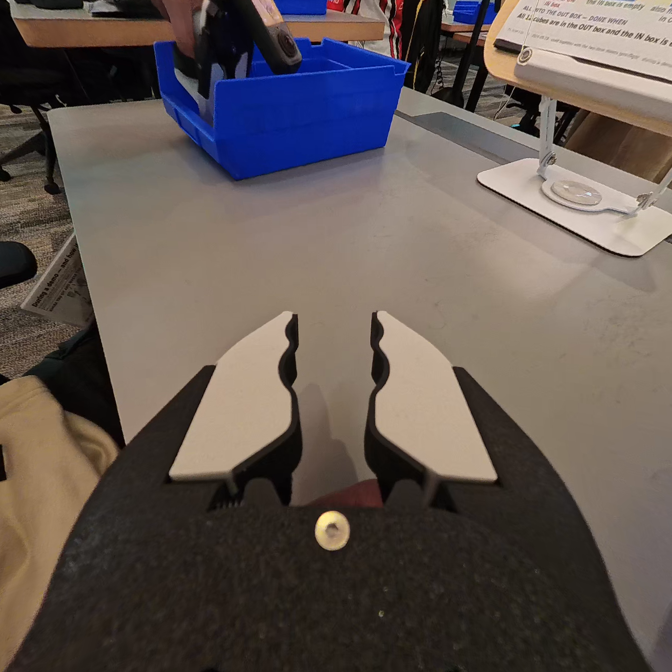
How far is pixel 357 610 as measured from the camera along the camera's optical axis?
41 mm

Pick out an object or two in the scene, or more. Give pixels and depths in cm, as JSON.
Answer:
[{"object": "grey table", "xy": [327, 236], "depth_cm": 30.7}, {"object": "white stand", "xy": [581, 214], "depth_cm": 36.4}, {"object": "printed sheet", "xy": [58, 287], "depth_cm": 54.6}]

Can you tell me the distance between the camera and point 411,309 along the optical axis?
24.9 cm

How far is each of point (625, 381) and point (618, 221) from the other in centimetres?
26.8

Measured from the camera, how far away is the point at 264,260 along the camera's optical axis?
277 mm

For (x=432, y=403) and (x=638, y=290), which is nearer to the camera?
(x=432, y=403)

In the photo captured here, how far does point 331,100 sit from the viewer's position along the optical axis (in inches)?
14.31

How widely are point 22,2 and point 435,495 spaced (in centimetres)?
102.6

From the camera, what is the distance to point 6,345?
103.9 centimetres

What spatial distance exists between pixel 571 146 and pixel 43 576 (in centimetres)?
209.6

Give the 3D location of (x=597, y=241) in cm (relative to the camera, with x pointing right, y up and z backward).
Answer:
(30.3, 10.9, -32.6)

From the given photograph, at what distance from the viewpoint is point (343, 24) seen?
0.660m

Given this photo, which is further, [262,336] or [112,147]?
[112,147]

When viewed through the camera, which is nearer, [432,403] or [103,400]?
[432,403]

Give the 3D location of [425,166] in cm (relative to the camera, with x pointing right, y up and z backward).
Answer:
(13.8, 26.2, -43.6)

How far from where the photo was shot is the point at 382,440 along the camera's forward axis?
7.0 cm

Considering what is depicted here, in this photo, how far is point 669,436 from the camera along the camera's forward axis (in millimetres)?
191

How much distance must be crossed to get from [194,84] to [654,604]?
62.8cm
